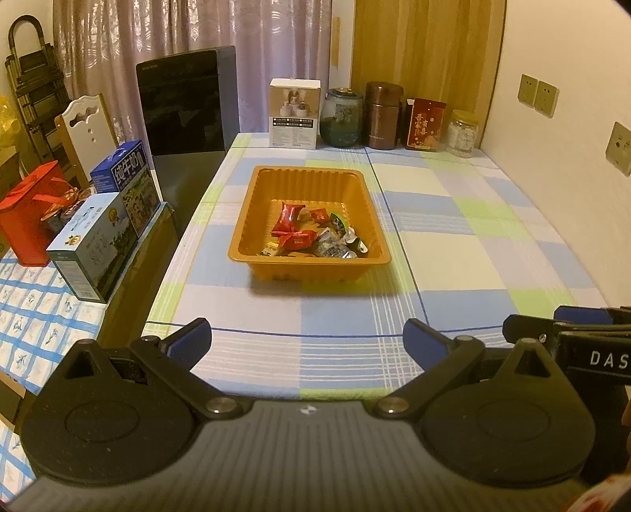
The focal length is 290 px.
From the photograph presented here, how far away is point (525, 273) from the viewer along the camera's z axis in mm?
449

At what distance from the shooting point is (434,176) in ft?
2.342

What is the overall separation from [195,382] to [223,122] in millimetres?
1036

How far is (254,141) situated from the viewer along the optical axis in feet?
2.711

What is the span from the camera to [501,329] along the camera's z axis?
36.2 centimetres

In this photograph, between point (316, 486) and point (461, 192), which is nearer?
point (316, 486)

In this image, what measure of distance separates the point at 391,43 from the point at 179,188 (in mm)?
939

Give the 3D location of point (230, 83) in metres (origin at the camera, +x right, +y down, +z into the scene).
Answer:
(-0.290, -0.626, 0.961)

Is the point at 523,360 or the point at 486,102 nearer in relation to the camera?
the point at 523,360

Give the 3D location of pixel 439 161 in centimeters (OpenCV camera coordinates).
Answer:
(39.3, -26.4, 79.3)

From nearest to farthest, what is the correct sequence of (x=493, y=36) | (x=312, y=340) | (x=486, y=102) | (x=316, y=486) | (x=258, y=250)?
(x=316, y=486) < (x=312, y=340) < (x=258, y=250) < (x=493, y=36) < (x=486, y=102)

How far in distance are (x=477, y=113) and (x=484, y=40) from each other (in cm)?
27.3

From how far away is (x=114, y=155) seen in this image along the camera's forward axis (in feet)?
2.566

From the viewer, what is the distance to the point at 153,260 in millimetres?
985

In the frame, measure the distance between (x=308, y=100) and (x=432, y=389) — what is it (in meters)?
0.767

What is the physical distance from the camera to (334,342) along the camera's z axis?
0.358 meters

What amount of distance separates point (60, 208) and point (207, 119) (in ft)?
2.037

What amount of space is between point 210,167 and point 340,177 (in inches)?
25.83

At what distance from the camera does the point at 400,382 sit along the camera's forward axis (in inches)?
12.37

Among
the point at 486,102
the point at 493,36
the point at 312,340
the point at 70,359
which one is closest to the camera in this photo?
the point at 70,359

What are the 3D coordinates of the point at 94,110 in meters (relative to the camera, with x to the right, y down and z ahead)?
(-1.061, -0.697, 1.063)

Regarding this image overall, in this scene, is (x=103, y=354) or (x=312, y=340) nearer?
(x=103, y=354)

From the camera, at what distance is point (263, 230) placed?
1.667 feet
